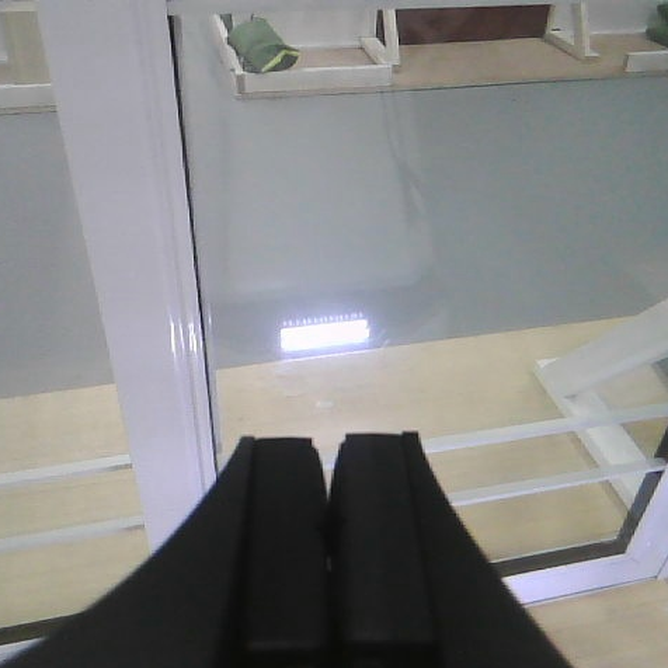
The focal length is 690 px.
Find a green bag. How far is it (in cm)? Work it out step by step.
Pixel: (261, 42)
Opposite edges: (235, 27), (282, 70)
Apparent size = √((282 − 235)² + (70 − 27)²) = 64 px
True size ≈ 4.4 cm
Distance = focal length × true size / apparent size = 690 × 4.4 / 64 = 47.4 cm
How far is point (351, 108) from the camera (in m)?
0.532
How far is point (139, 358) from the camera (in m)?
0.597
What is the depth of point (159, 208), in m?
0.517
